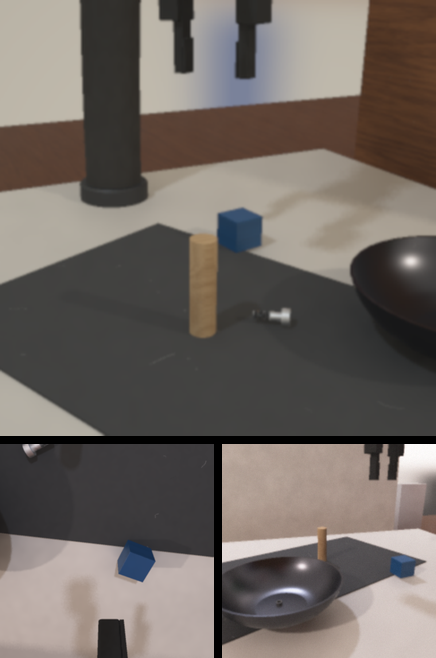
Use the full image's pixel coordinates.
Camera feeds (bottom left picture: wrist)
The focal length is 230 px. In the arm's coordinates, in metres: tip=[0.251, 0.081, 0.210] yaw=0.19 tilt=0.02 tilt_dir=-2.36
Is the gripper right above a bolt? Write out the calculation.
Bolt: at (32, 449)
Where the gripper would land: (135, 512)
Gap right in the picture ≈ -0.114 m
Gap up in the picture ≈ 0.073 m
Picture right, in the arm's axes = (cos(yaw), sin(yaw)) = (cos(0.19), sin(0.19)) = (0.982, 0.189)
Picture up, in the arm's axes = (-sin(yaw), cos(yaw)) = (-0.189, 0.982)
Move = gap right × picture right + gap up × picture up = -0.114 × (0.982, 0.189) + 0.073 × (-0.189, 0.982) = (-0.126, 0.050) m
New position = tip + move = (0.251, 0.081) + (-0.126, 0.050) = (0.125, 0.131) m
Distance to move = √((-0.126)² + 0.050²) = 0.136 m
Lined up (within 0.02 m)? 0.136 ≥ 0.02, so no
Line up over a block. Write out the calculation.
Block: at (135, 561)
Where the gripper would land: (135, 512)
Gap right in the picture ≈ -0.001 m
Gap up in the picture ≈ -0.052 m
Picture right, in the arm's axes = (cos(yaw), sin(yaw)) = (cos(0.19), sin(0.19)) = (0.982, 0.189)
Picture up, in the arm's axes = (-sin(yaw), cos(yaw)) = (-0.189, 0.982)
Move = gap right × picture right + gap up × picture up = -0.001 × (0.982, 0.189) + (-0.052) × (-0.189, 0.982) = (0.009, -0.051) m
New position = tip + move = (0.251, 0.081) + (0.009, -0.051) = (0.260, 0.030) m
Distance to move = √(0.009² + (-0.051)²) = 0.052 m
Lined up before the move (within 0.02 m)? 0.052 ≥ 0.02, so no
